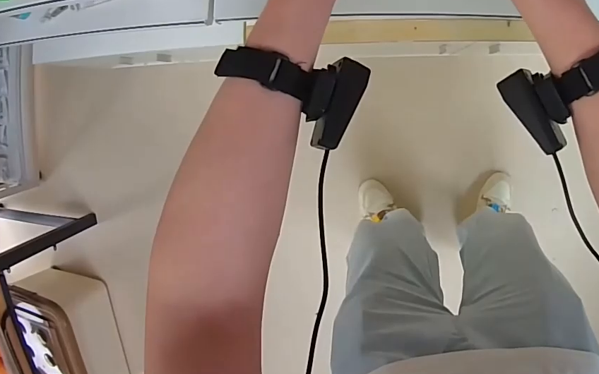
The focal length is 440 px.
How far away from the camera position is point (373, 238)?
0.820 meters

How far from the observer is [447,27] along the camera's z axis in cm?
71.3

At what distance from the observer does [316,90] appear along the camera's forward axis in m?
0.316

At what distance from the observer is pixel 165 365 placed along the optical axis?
25.9 cm

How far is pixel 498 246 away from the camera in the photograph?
76.1cm

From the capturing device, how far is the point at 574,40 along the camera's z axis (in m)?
0.246

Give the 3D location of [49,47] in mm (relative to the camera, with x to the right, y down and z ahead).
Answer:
(-632, -290, 898)

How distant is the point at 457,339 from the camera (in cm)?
54.1

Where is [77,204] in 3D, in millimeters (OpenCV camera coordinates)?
(-865, 98, 1528)

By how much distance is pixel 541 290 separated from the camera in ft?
1.947

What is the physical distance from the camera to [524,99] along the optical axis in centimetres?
29.4

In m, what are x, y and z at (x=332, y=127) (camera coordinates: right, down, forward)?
(0.024, -0.044, 0.324)
